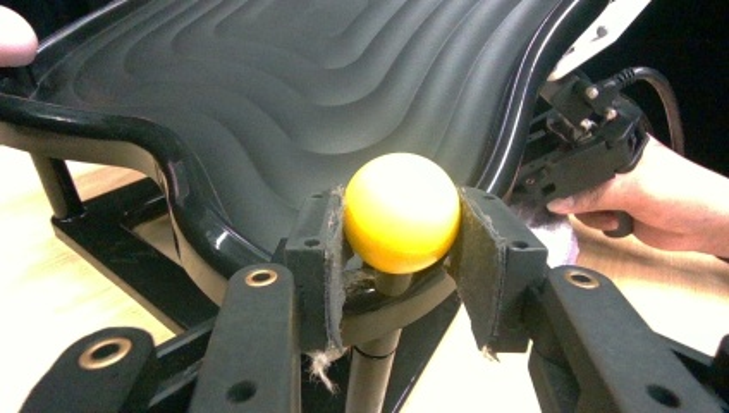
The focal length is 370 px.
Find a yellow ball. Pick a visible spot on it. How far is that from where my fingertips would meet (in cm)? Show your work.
Where the fingertips would meet: pixel (396, 231), depth ≈ 11.4 cm
Yellow ball: pixel (401, 193), depth ≈ 9.2 cm
Forward = object depth − fingertip depth = 9.2 − 11.4 = -2.2 cm
Right of the fingertips ≈ -0.1 cm
Down from the fingertips ≈ -1.1 cm
Total distance = √(forward² + right² + down²) = √((-2.2)² + (-0.1)² + (-1.1)²) = 2.5 cm
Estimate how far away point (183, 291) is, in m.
0.222
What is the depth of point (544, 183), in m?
0.248
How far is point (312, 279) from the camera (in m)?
0.073
